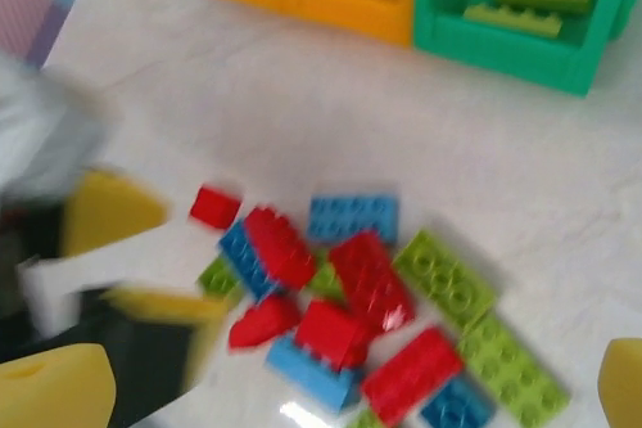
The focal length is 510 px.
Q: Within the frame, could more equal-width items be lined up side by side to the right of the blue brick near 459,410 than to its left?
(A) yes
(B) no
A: (B)
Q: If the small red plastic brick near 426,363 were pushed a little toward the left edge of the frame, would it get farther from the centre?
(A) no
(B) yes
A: (A)
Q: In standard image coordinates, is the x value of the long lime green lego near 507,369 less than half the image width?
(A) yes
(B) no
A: (B)
